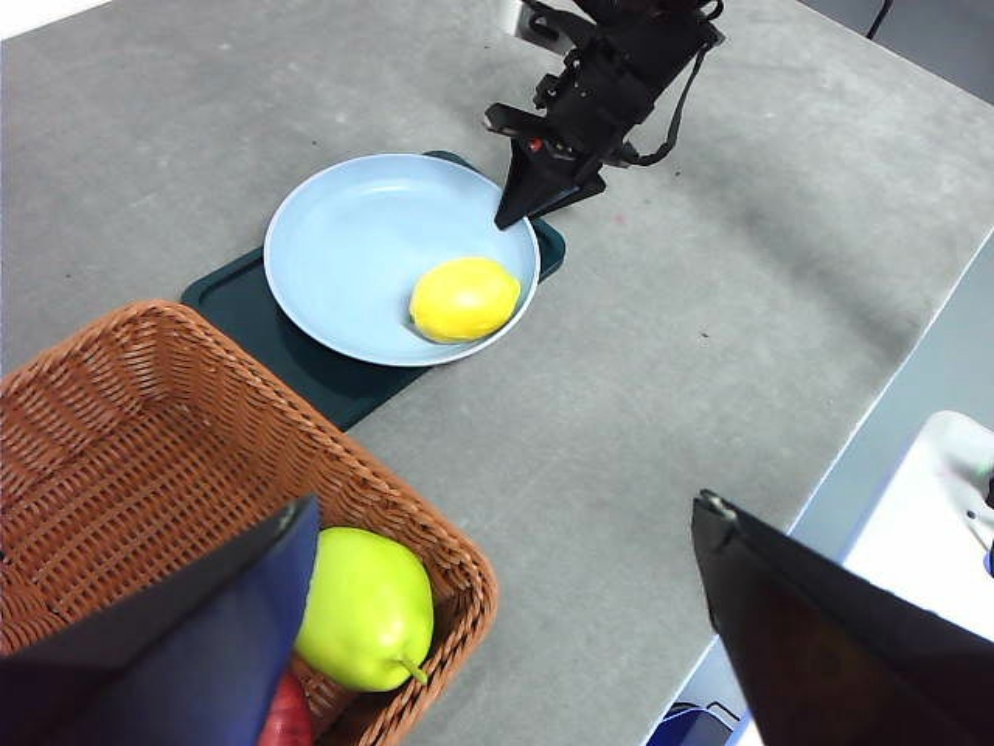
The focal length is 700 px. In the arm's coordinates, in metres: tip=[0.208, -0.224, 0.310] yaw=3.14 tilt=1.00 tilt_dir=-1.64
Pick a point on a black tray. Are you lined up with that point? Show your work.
Black tray: pixel (312, 366)
Going straight down, the gripper lands: below the image
Error right in the image ≈ -0.110 m
Error up in the image ≈ 0.245 m
Image right, in the arm's axes = (cos(yaw), sin(yaw)) = (cos(3.14), sin(3.14)) = (-1.000, 0.002)
Image up, in the arm's axes = (-sin(yaw), cos(yaw)) = (-0.002, -1.000)
Move = error right · image right + error up · image up = -0.110 · (-1.000, 0.002) + 0.245 · (-0.002, -1.000) = (0.110, -0.245) m
Goal = tip + move = (0.208, -0.224) + (0.110, -0.245) = (0.318, -0.469) m
Distance to move = √(0.110² + (-0.245)²) = 0.269 m
Lined up (within 0.02 m)? 0.269 ≥ 0.02, so no
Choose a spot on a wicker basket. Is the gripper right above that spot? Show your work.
Wicker basket: pixel (109, 453)
Going straight down, the gripper lands: below the image
Error right in the image ≈ -0.221 m
Error up in the image ≈ 0.167 m
Image right, in the arm's axes = (cos(yaw), sin(yaw)) = (cos(3.14), sin(3.14)) = (-1.000, 0.002)
Image up, in the arm's axes = (-sin(yaw), cos(yaw)) = (-0.002, -1.000)
Move = error right · image right + error up · image up = -0.221 · (-1.000, 0.002) + 0.167 · (-0.002, -1.000) = (0.221, -0.167) m
Goal = tip + move = (0.208, -0.224) + (0.221, -0.167) = (0.429, -0.391) m
Distance to move = √(0.221² + (-0.167)²) = 0.277 m
Lined up (within 0.02 m)? 0.277 ≥ 0.02, so no
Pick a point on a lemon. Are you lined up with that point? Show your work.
Lemon: pixel (465, 300)
Going straight down, the gripper lands: below the image
Error right in the image ≈ -0.006 m
Error up in the image ≈ 0.273 m
Image right, in the arm's axes = (cos(yaw), sin(yaw)) = (cos(3.14), sin(3.14)) = (-1.000, 0.002)
Image up, in the arm's axes = (-sin(yaw), cos(yaw)) = (-0.002, -1.000)
Move = error right · image right + error up · image up = -0.006 · (-1.000, 0.002) + 0.273 · (-0.002, -1.000) = (0.005, -0.273) m
Goal = tip + move = (0.208, -0.224) + (0.005, -0.273) = (0.213, -0.497) m
Distance to move = √(0.005² + (-0.273)²) = 0.273 m
Lined up (within 0.02 m)? 0.273 ≥ 0.02, so no
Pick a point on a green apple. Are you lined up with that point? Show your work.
Green apple: pixel (365, 608)
Going straight down, the gripper lands: below the image
Error right in the image ≈ -0.047 m
Error up in the image ≈ 0.053 m
Image right, in the arm's axes = (cos(yaw), sin(yaw)) = (cos(3.14), sin(3.14)) = (-1.000, 0.002)
Image up, in the arm's axes = (-sin(yaw), cos(yaw)) = (-0.002, -1.000)
Move = error right · image right + error up · image up = -0.047 · (-1.000, 0.002) + 0.053 · (-0.002, -1.000) = (0.047, -0.053) m
Goal = tip + move = (0.208, -0.224) + (0.047, -0.053) = (0.255, -0.277) m
Distance to move = √(0.047² + (-0.053)²) = 0.071 m
Lined up (within 0.02 m)? 0.071 ≥ 0.02, so no
